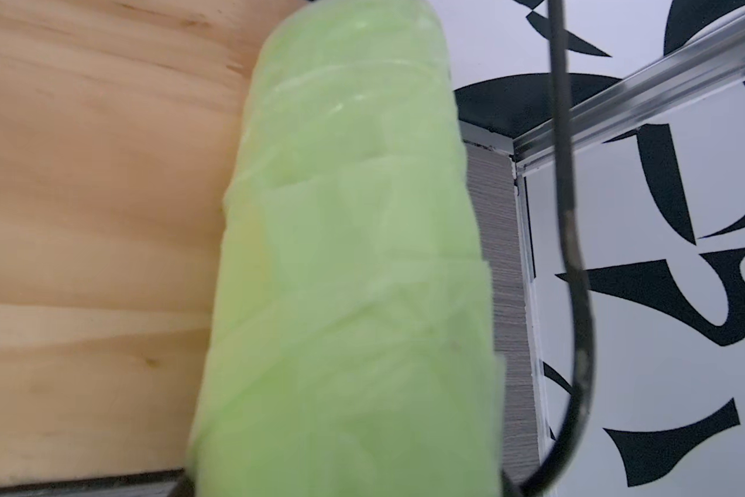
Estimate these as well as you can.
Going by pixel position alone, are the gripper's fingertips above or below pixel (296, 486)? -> Above
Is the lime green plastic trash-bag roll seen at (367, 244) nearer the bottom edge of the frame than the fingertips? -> No
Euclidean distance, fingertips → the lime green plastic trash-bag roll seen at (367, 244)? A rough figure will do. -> About 5 centimetres
